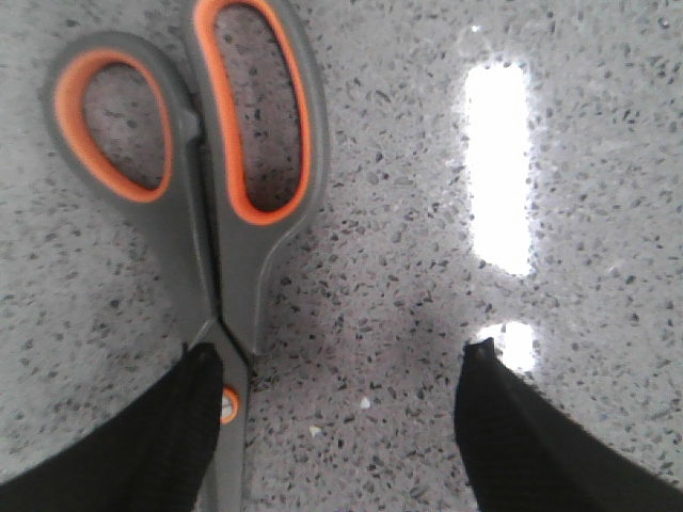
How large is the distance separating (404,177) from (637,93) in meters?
0.07

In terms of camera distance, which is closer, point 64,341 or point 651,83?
point 651,83

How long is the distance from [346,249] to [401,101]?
0.04 meters

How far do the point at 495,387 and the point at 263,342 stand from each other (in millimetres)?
79

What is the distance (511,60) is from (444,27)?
0.067ft

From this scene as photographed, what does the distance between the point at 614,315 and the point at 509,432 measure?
8.2 centimetres

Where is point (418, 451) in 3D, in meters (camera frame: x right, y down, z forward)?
(0.023, 0.066, 0.161)

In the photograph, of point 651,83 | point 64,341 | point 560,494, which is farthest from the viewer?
point 64,341

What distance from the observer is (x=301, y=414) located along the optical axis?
0.531 ft

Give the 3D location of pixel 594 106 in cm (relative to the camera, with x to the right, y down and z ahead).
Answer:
(6.9, -3.5, 14.5)

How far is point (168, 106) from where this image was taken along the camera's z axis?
0.14 m

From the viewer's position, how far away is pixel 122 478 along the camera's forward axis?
0.07m

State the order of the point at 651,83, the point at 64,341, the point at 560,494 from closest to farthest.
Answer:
the point at 560,494 → the point at 651,83 → the point at 64,341

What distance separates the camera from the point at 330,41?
148 millimetres

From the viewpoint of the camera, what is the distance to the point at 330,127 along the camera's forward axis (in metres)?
0.15

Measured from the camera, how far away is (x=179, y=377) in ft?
0.31

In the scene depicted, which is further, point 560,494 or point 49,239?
point 49,239

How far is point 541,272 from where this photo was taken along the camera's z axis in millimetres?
152

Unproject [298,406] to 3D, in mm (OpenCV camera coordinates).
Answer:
(-13, 53, 162)

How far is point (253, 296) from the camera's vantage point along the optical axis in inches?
5.94

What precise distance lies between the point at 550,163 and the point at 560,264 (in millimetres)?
29

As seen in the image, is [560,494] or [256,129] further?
[256,129]

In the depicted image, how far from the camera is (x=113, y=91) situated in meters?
0.15
